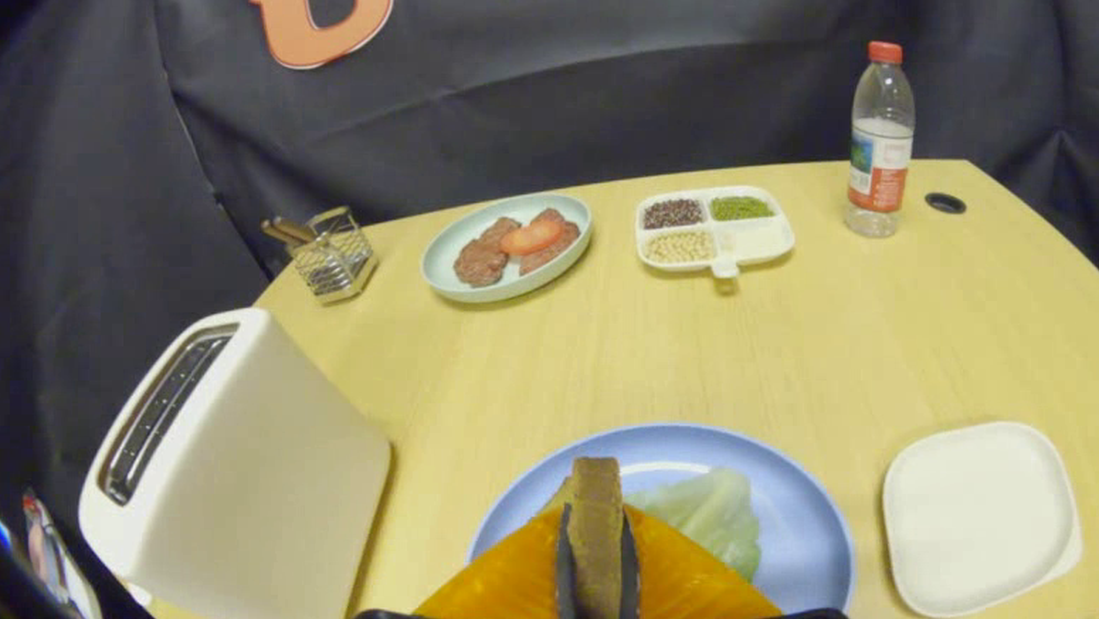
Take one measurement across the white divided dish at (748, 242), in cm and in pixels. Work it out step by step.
Physical size: about 16.5 cm
Edge pixels: (635, 240), (791, 226)
Apparent size = sqrt((791 - 635)^2 + (240 - 226)^2) = 157 px
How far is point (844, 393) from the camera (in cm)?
29.1
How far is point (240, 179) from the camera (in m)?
0.685
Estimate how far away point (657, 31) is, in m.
0.579
